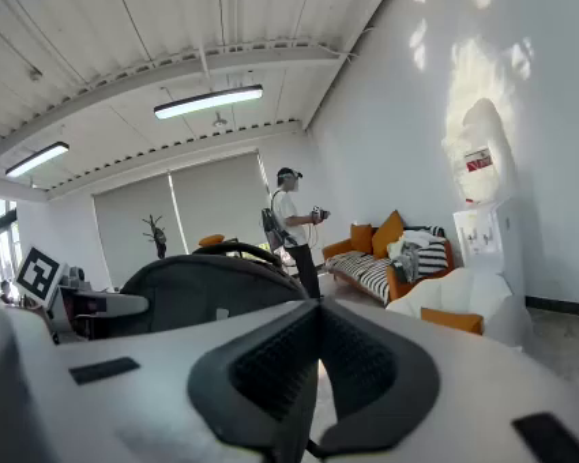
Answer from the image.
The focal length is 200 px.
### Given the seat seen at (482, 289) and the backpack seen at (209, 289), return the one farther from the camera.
The seat

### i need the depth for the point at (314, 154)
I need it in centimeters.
About 363.4 centimeters

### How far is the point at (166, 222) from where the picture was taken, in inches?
About 134.5 inches

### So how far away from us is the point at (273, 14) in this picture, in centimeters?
About 121.3 centimeters

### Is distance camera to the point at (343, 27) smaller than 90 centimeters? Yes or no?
No

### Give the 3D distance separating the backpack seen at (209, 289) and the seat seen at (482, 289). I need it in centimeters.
About 122.8 centimeters

